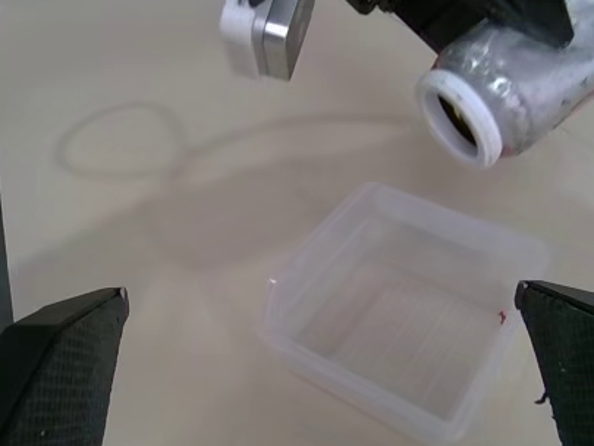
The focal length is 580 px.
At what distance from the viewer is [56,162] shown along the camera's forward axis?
41.2cm

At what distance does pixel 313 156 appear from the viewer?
0.417 m

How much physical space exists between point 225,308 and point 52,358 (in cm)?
24.2

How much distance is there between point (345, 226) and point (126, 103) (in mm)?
231

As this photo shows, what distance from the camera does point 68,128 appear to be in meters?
0.446

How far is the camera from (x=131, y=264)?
33.6 cm

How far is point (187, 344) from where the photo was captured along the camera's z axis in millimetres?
292

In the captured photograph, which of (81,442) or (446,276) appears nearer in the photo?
(81,442)

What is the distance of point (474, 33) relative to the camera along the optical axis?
0.218 metres

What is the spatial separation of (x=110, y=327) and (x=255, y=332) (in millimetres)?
208

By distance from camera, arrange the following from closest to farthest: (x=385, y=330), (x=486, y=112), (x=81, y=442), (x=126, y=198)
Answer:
(x=81, y=442)
(x=486, y=112)
(x=385, y=330)
(x=126, y=198)

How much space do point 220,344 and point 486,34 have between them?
18.5cm

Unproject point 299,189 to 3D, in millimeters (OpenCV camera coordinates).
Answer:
(1, -22, 387)

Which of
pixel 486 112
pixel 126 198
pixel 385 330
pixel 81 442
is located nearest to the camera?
pixel 81 442

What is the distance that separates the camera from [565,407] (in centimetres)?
8.6

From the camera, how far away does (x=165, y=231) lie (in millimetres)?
359

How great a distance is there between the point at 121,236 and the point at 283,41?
0.182 meters

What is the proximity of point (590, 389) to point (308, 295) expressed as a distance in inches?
9.34

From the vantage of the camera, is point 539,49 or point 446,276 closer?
point 539,49

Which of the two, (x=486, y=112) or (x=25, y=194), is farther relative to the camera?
(x=25, y=194)

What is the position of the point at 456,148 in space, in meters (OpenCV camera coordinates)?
(0.063, -0.030, 0.236)

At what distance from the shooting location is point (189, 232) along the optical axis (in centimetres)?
35.8

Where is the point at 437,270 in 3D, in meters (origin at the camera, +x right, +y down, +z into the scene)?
(0.078, 0.026, 0.328)
